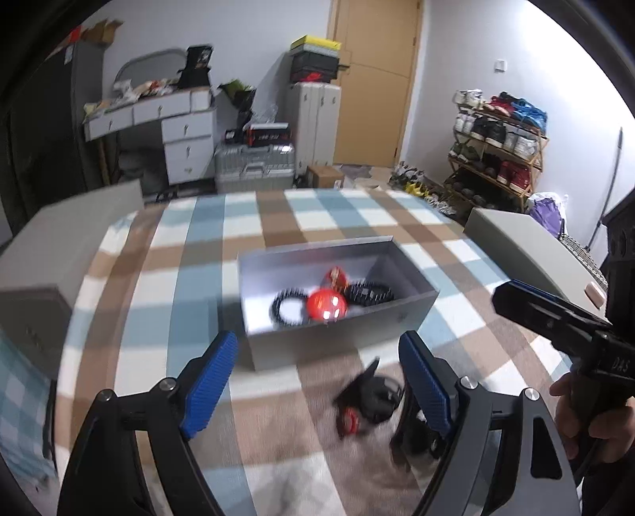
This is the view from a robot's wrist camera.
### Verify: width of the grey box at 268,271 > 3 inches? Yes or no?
Yes.

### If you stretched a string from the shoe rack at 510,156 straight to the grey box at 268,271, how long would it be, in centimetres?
Roughly 160.1 centimetres.

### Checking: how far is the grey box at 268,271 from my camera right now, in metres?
Roughly 0.253 metres.

